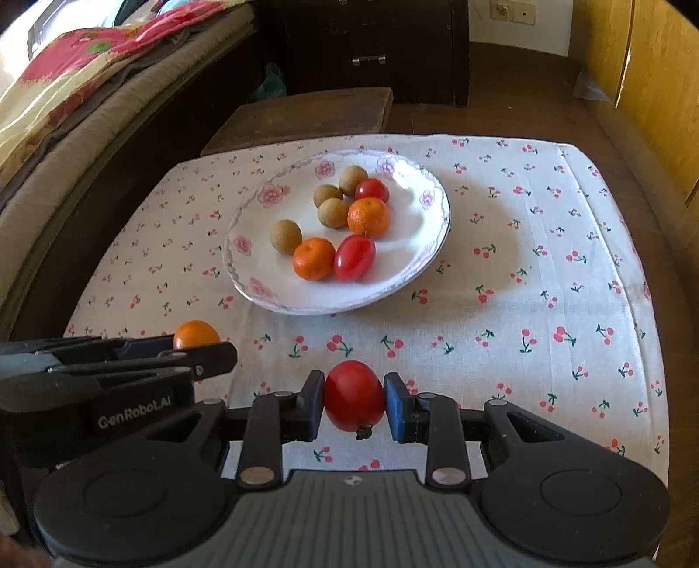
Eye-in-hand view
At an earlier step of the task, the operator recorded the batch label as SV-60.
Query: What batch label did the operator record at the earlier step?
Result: The operator recorded the batch label as SV-60.
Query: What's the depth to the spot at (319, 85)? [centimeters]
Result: Approximately 79.8 cm.
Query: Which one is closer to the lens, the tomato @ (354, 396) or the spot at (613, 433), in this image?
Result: Looks like the tomato @ (354, 396).
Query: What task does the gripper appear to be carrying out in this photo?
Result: The gripper appears to be picking up or moving a red, tomato-like object.
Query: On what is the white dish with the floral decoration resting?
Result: The white dish is resting on a surface covered with a light, patterned cloth.
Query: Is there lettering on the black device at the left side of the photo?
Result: Yes, there is pale lettering on the black device at the left side.
